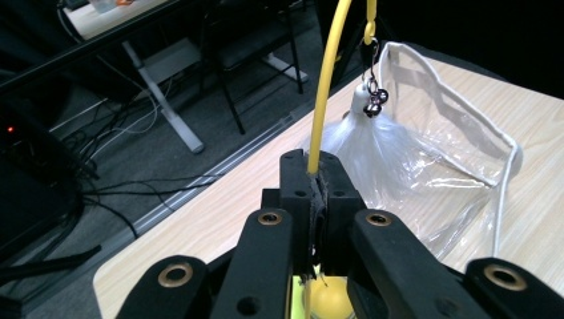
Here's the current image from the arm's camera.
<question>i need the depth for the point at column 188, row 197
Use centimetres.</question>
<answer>The depth is 137.3 cm.</answer>
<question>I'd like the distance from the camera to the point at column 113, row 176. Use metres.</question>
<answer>About 1.580 m from the camera.</answer>
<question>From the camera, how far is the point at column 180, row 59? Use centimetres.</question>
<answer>It's about 164.7 cm away.</answer>
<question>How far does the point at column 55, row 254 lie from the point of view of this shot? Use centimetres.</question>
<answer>The point at column 55, row 254 sits about 132.3 cm away.</answer>
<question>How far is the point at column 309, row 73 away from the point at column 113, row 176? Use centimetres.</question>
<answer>I get 128.1 cm.</answer>
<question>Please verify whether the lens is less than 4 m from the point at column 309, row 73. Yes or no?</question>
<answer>yes</answer>
